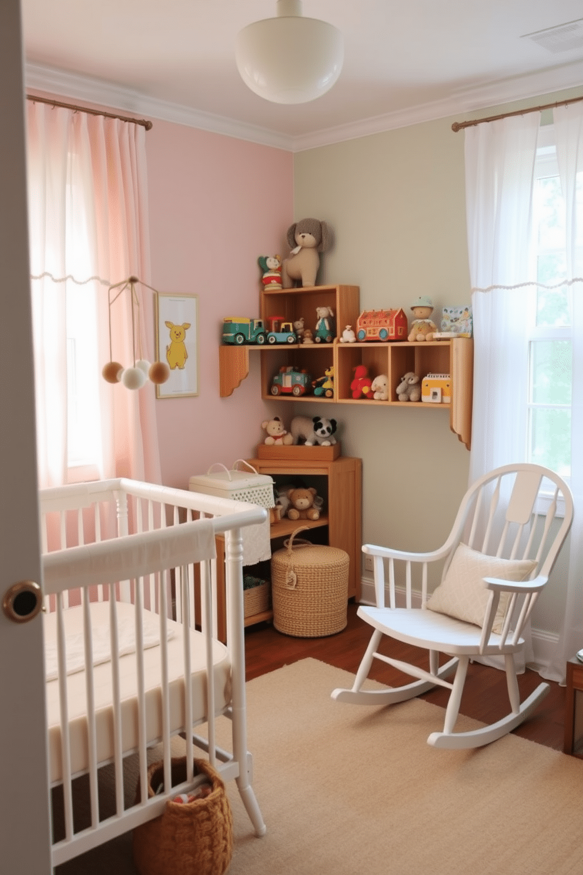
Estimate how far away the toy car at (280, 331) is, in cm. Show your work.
Endpoints: (266, 336), (296, 336)
True size ≈ 15.3 cm
Apparent size = 296 − 266 = 30 px
Focal length ≈ 790 px
Depth = focal length × true size ÷ apparent size = 790 × 15.3 ÷ 30 = 402.9 cm
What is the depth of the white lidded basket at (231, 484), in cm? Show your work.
Endpoints: (189, 479), (274, 500)
True size ≈ 39.9 cm
Apparent size = √((274 − 189)² + (500 − 479)²) = 88 px
Depth = focal length × true size ÷ apparent size = 790 × 39.9 ÷ 88 = 358.2 cm
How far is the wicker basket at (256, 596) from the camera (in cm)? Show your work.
Endpoints: (248, 575), (249, 617)
True size ≈ 20.0 cm
Apparent size = √((249 − 248)² + (617 − 575)²) = 42 px
Depth = focal length × true size ÷ apparent size = 790 × 20.0 ÷ 42 = 376.2 cm
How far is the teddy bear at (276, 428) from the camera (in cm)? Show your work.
Endpoints: (264, 439), (293, 439)
True size ≈ 14.9 cm
Apparent size = 293 − 264 = 29 px
Depth = focal length × true size ÷ apparent size = 790 × 14.9 ÷ 29 = 405.9 cm
